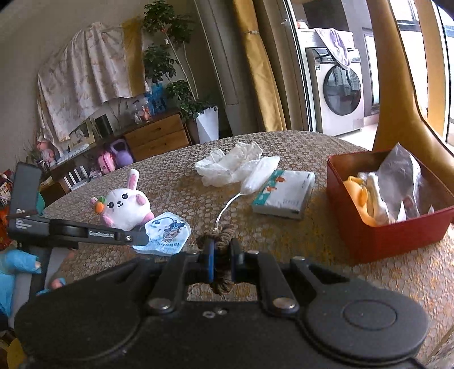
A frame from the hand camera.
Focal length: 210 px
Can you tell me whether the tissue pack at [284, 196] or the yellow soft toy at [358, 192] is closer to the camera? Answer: the yellow soft toy
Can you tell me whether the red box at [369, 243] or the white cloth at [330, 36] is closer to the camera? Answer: the red box
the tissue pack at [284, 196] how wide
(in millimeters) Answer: 84 mm
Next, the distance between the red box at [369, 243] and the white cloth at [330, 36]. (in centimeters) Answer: 186.8 cm
